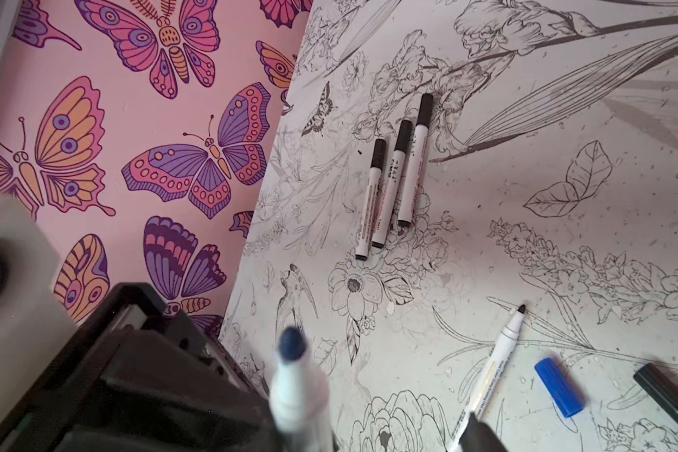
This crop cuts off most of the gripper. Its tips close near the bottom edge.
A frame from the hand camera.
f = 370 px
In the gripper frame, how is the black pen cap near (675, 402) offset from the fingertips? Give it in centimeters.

Right 16.6 centimeters, then down 7.6 centimeters, then forward 7.5 centimeters.

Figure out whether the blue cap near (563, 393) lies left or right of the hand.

Right.

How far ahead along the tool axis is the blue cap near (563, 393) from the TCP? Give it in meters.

Around 0.106 meters.

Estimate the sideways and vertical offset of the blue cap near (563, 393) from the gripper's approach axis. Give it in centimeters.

Right 12.7 centimeters, then down 10.4 centimeters.

